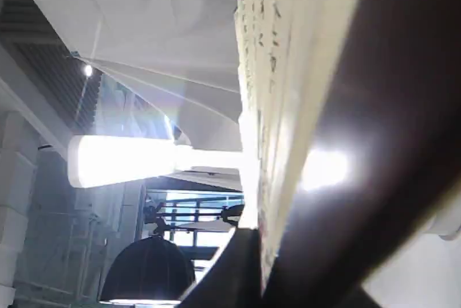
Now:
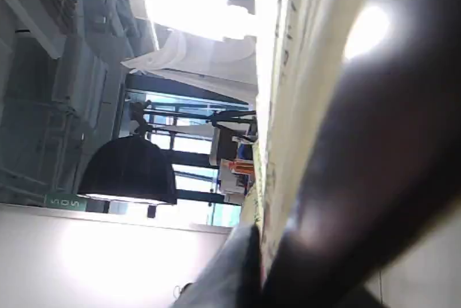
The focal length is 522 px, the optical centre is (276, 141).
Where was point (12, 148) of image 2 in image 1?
[37, 260]
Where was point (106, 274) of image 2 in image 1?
out of view
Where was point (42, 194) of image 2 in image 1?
[67, 303]
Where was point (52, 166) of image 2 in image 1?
[76, 274]
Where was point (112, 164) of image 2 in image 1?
[132, 267]
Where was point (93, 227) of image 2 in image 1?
out of view
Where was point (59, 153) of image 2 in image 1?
[83, 260]
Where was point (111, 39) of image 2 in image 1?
hidden
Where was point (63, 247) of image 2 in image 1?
out of view
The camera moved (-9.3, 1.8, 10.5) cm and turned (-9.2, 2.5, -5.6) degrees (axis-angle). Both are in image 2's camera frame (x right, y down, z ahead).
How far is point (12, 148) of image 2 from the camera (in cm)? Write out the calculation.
Same point in image 1: (37, 260)
Lens distortion: small
With the camera's turn undone = (37, 260) rotated by (9.2, -2.5, 5.6) degrees = (7, 151)
Shift in x = 7 - 12 = -5 px, too small to triangulate
Depth ≈ 426.3 cm
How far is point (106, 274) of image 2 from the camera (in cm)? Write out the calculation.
Same point in image 1: out of view, so can't triangulate
Depth ≈ 356.6 cm
